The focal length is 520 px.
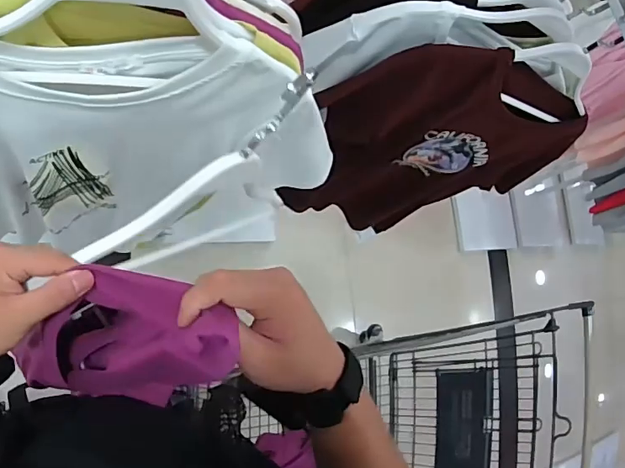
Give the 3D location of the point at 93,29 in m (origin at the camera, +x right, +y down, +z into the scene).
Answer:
(-0.167, -0.168, 0.366)

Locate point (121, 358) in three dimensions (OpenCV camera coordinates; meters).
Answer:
(-0.138, 0.093, 0.356)

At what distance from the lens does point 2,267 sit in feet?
1.00

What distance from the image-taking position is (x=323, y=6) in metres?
0.64

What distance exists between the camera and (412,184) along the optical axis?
3.081 ft

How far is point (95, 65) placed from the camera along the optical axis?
0.39 meters

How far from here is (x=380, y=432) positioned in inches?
15.71

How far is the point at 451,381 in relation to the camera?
1.20 meters

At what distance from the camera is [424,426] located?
4.091ft

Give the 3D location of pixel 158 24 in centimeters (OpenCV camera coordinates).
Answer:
(-12.0, -17.7, 39.5)

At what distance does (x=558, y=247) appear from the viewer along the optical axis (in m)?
2.50

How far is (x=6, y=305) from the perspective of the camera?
0.30 m
